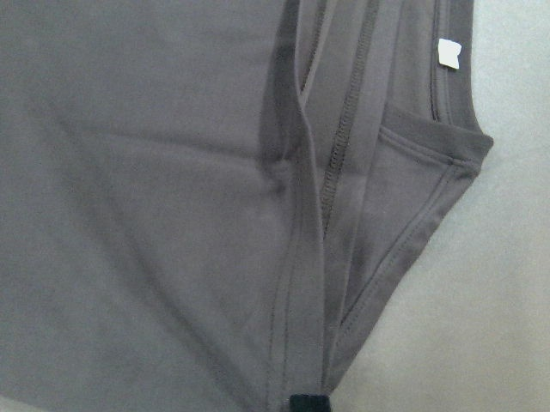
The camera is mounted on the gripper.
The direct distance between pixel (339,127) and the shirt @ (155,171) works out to 10 centimetres.
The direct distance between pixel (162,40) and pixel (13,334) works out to 17 centimetres.
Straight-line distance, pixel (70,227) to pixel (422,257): 17 centimetres.
